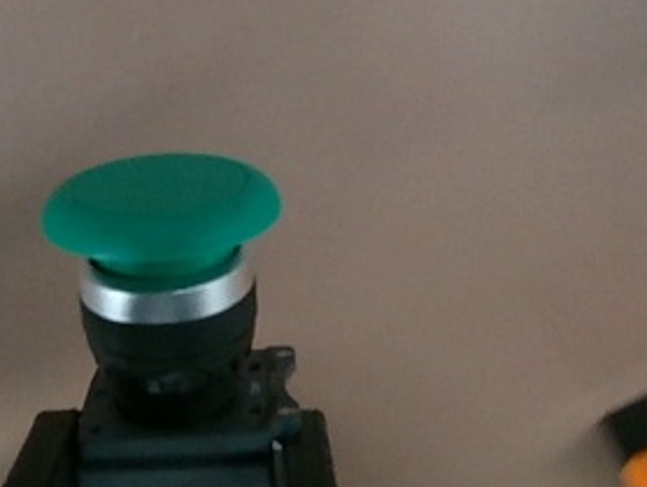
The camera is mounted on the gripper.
Tell me if the green-capped button would slide into a 8 centimeters opening without touching the sides. Yes or no? yes
